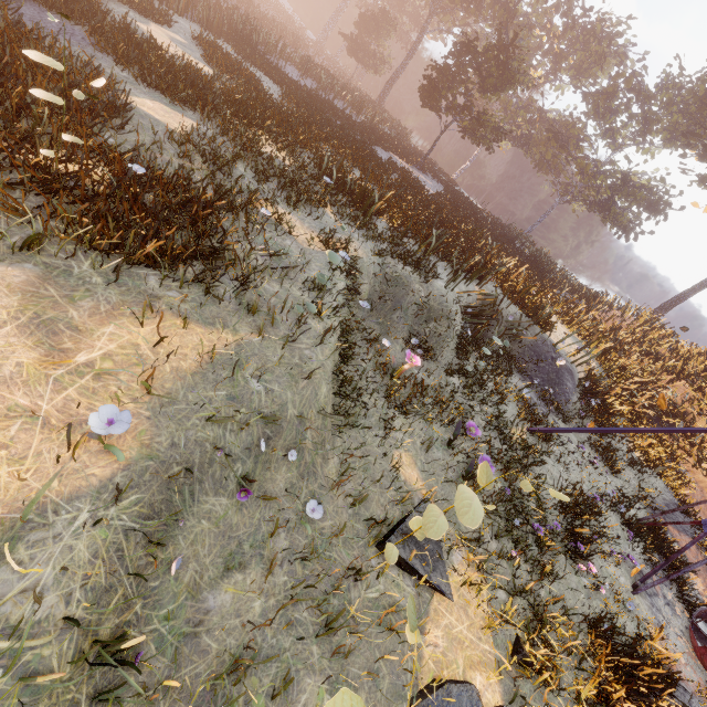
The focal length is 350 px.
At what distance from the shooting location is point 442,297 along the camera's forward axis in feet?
31.9

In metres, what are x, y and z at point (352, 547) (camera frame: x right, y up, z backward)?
(-0.01, -2.43, -4.44)

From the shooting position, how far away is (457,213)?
20.7 m

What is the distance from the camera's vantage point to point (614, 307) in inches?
909

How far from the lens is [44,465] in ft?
8.05

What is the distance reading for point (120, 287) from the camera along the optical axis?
12.4 ft

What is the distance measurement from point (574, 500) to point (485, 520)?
3259 millimetres

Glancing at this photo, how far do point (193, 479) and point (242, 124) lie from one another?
32.3ft

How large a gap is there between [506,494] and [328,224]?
6.94 metres

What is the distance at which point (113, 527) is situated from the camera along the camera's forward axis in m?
2.51

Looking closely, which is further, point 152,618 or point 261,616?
point 261,616

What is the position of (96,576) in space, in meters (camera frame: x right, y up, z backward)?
(-1.71, -1.48, -2.35)

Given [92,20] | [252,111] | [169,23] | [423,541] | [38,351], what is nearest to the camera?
[38,351]

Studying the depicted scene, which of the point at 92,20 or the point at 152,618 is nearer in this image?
the point at 152,618

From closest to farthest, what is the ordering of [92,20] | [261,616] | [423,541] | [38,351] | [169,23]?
[38,351]
[261,616]
[423,541]
[92,20]
[169,23]

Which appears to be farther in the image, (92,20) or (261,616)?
(92,20)

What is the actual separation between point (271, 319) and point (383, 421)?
257cm

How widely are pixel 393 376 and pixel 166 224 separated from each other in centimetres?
475

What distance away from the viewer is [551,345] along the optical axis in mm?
12867

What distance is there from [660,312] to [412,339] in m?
40.1

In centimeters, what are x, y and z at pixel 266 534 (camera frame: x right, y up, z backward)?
(-98, -204, -399)

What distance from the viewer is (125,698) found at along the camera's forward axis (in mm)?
2645

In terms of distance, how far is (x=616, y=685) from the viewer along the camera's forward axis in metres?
5.08
